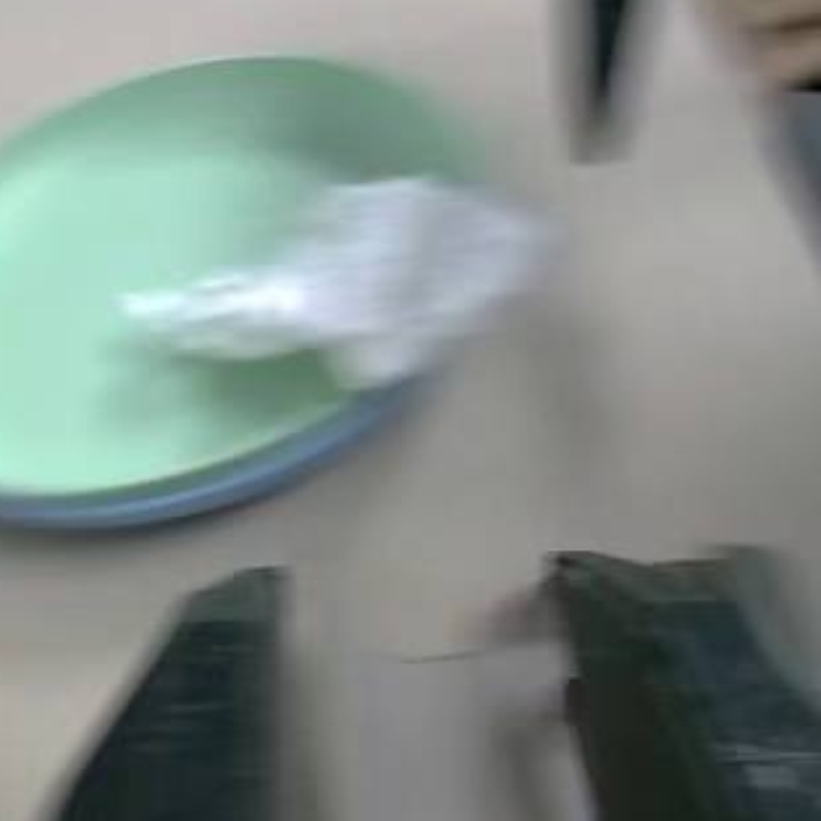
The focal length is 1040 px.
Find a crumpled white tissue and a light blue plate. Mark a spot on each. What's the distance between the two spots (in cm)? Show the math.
Crumpled white tissue: at (360, 287), depth ≈ 23.8 cm
Light blue plate: at (263, 462), depth ≈ 25.3 cm
Difference across the image ≈ 4.7 cm
Depth difference = 25.3 - 23.8 = 1.5 cm
Total distance = √(difference across the image² + depth difference²) = √(4.7² + 1.5²) = 4.9 cm
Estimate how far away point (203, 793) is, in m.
0.065
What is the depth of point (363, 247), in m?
0.248
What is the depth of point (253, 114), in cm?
34.8
